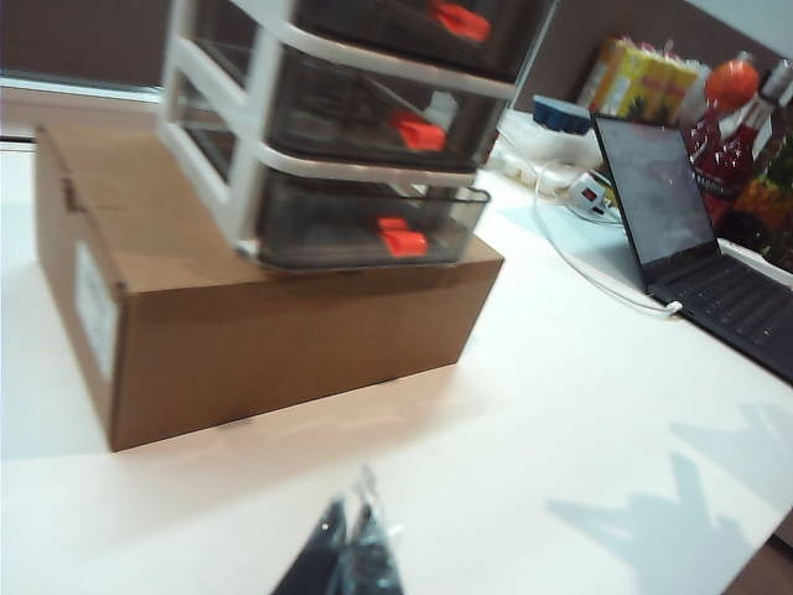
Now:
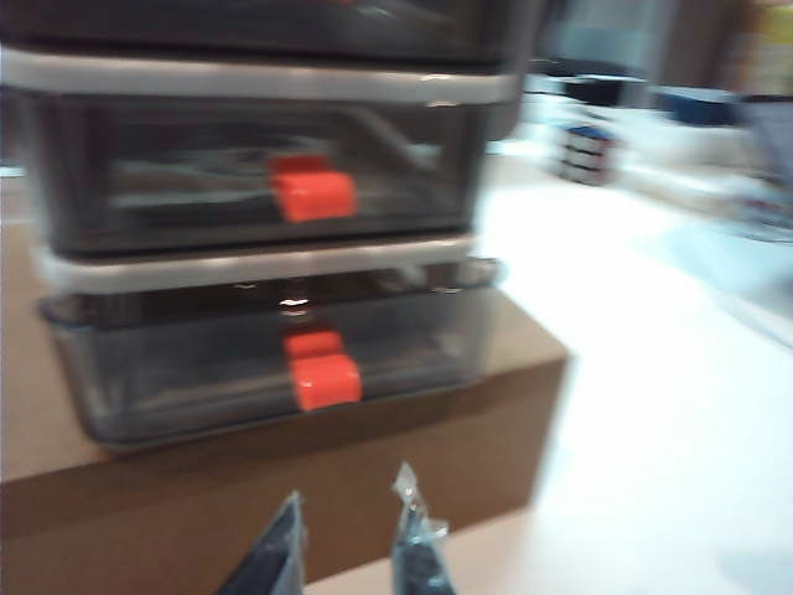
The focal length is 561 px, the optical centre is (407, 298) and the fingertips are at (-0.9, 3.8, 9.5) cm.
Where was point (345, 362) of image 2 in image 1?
[413, 235]
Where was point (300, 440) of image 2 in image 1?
[363, 286]
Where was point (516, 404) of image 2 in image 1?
[472, 284]
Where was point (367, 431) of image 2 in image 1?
[397, 287]
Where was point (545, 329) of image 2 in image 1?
[488, 243]
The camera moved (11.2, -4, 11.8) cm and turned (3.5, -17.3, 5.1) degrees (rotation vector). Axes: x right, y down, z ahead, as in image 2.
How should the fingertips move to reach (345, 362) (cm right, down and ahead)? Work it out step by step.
In image 1: (413, 235)
Lens distortion: small
Without the rotation = (413, 235) rotated by (-3.5, 17.3, -5.1) degrees = (583, 259)
Disparity in x = 583 - 345 = 238 px
Pixels from centre = 583 - 407 = 176 px
Depth = (focal length · move right - pixels from centre · move ahead) / disparity = (561 · 11.2 - 176 · 11.8) / 238 = (6283.2 - 2076.8) / 238 = 4206.4 / 238 = 17.7 cm
Right of the camera = (x - centre x) · depth / focal length = (345 - 407) · 17.7 / 561 = -2.0 cm
Down from the camera = (y - centre y) · depth / focal length = (362 - 298) · 17.7 / 561 = 2.0 cm
Offset = (right, down, depth) - fingertips = (-2.0, 2.0, 17.7) - (-0.9, 3.8, 9.5) = (-1.1, -1.8, 8.2) cm
If I closed now, would that point be between the fingertips? no
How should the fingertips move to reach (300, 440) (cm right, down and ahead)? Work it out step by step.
In image 1: (363, 286)
Lens distortion: small
Without the rotation = (363, 286) rotated by (-3.5, 17.3, -5.1) degrees = (535, 317)
Disparity in x = 535 - 300 = 235 px
Pixels from centre = 535 - 407 = 128 px
Depth = (focal length · move right - pixels from centre · move ahead) / disparity = (561 · 11.2 - 128 · 11.8) / 235 = (6283.2 - 1510.4) / 235 = 4772.8 / 235 = 20.3 cm
Right of the camera = (x - centre x) · depth / focal length = (300 - 407) · 20.3 / 561 = -3.9 cm
Down from the camera = (y - centre y) · depth / focal length = (440 - 298) · 20.3 / 561 = 5.1 cm
Offset = (right, down, depth) - fingertips = (-3.9, 5.1, 20.3) - (-0.9, 3.8, 9.5) = (-3.0, 1.3, 10.8) cm
If I closed now, would that point be between the fingertips? no
